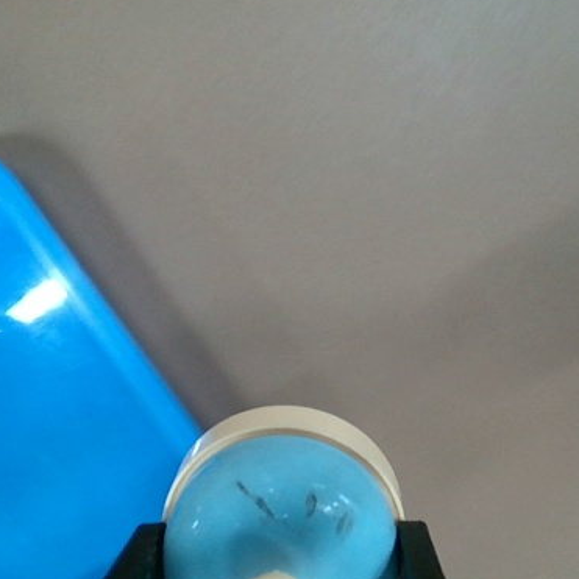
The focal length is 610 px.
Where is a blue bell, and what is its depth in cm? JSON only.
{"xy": [281, 557], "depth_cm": 13.1}
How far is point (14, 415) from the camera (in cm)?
32.2
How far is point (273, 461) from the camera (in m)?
0.138
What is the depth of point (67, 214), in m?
0.297
